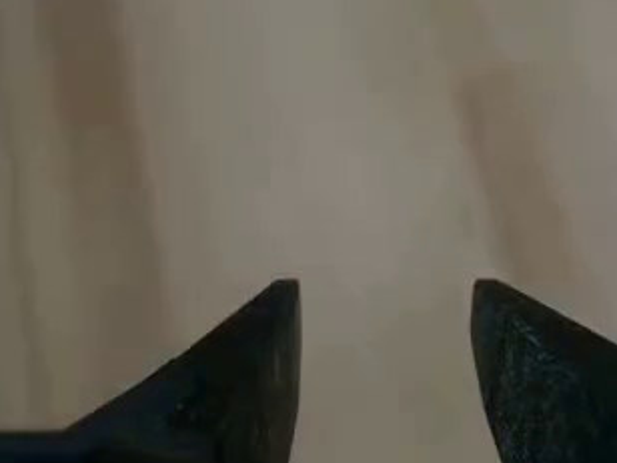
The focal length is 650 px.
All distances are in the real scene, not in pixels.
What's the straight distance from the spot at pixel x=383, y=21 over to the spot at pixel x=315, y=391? 124 millimeters.
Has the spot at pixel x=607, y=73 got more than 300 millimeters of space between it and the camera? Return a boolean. False
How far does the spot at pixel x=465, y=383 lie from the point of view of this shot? 194 millimeters.
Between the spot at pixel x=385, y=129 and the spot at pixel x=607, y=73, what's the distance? 74 millimeters.
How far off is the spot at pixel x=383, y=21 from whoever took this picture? 218 millimeters.
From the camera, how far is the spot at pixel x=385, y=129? 211 millimeters.
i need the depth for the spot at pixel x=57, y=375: 214 millimeters.
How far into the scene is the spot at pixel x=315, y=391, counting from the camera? 200 millimeters.
